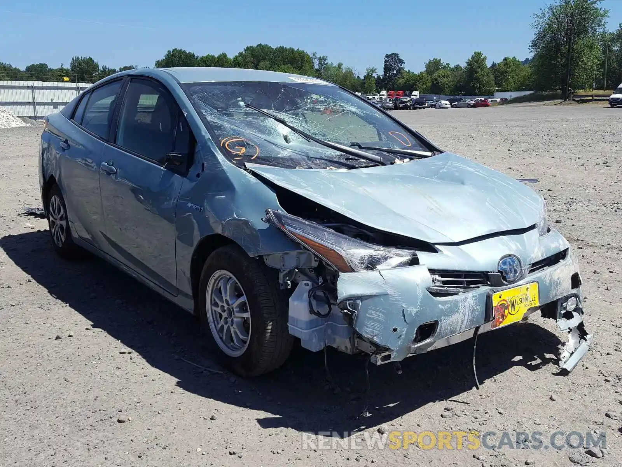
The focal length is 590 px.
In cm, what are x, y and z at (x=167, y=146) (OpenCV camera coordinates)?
(-96, -58, 396)

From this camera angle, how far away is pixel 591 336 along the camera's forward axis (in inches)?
148

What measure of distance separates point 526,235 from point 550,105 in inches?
2292

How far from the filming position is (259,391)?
337 cm

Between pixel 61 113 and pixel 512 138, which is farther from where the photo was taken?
pixel 512 138

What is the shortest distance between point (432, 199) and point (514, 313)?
770 millimetres

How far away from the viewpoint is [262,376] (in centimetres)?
353

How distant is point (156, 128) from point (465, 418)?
2.76 meters

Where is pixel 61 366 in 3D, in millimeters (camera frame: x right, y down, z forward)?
(-1562, 834, 3695)

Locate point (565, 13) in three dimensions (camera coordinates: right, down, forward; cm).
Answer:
(3092, -2672, 7169)

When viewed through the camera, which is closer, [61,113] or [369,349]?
[369,349]

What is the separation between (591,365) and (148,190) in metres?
3.05

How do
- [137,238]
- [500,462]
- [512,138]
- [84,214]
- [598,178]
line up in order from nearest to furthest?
1. [500,462]
2. [137,238]
3. [84,214]
4. [598,178]
5. [512,138]

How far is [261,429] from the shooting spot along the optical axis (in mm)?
2998

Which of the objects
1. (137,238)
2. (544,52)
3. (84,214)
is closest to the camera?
(137,238)

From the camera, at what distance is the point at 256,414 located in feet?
10.3

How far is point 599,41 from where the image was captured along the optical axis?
7400cm

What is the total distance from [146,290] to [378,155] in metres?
2.34

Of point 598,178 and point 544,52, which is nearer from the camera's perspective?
point 598,178

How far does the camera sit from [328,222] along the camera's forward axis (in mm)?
3225

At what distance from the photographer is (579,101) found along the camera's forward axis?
2277 inches

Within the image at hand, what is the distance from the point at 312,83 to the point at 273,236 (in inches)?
85.8

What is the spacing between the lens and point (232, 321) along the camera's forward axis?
11.4ft
